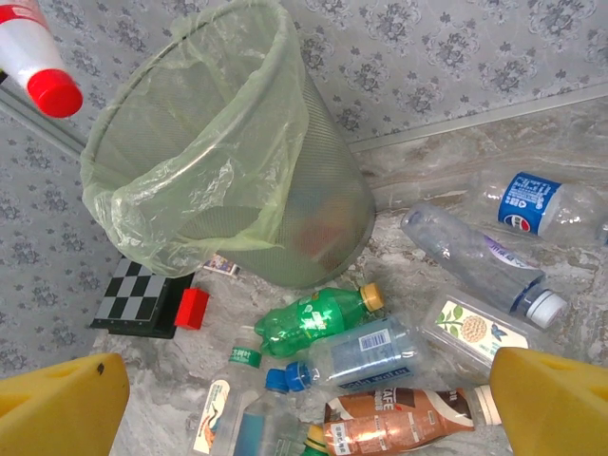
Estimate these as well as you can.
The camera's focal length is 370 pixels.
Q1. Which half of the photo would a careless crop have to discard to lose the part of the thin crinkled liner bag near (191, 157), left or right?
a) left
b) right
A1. a

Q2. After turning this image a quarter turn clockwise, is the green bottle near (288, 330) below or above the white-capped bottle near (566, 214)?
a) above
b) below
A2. a

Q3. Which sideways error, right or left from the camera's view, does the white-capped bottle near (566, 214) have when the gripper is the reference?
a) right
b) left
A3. a

